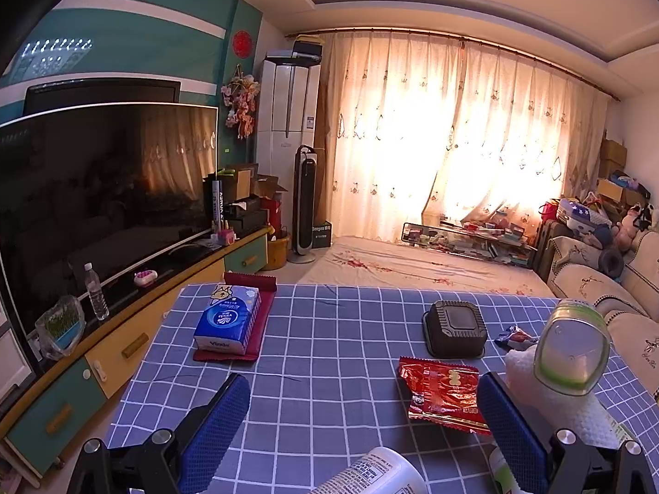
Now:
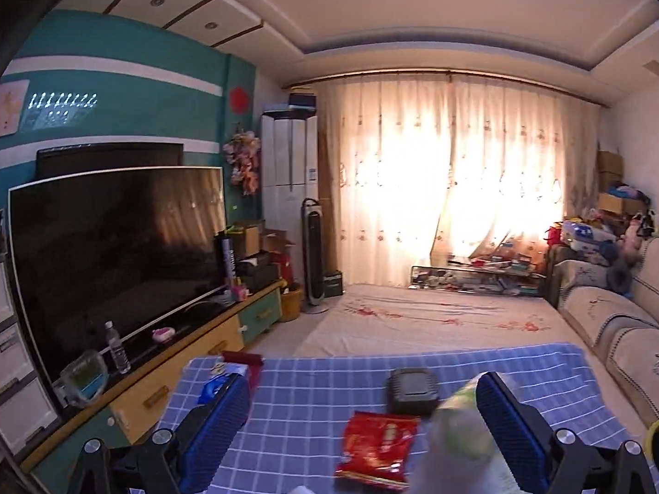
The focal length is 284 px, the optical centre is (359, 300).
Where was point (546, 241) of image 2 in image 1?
[541, 215]
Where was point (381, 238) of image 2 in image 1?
[374, 193]
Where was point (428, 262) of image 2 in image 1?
[419, 221]
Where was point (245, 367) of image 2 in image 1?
[255, 291]
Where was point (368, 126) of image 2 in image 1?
[372, 80]
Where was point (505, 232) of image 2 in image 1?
[500, 201]
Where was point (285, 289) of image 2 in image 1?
[272, 236]
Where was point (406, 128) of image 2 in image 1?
[411, 87]
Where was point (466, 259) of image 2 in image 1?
[458, 222]
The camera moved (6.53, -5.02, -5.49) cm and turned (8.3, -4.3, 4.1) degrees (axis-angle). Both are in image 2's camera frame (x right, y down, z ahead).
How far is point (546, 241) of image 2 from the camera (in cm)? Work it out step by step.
Match in image 1: (541, 215)
Lens distortion: too large to triangulate
Depth ≈ 223.2 cm
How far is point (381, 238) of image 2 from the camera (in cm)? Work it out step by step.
Match in image 1: (374, 193)
Lens distortion: small
With the camera's turn undone = (374, 193) rotated by (-8.3, 4.3, -4.1) degrees = (388, 236)
Parallax in x = 388 - 381 = 7 px, too small to triangulate
Depth ≈ 268.9 cm
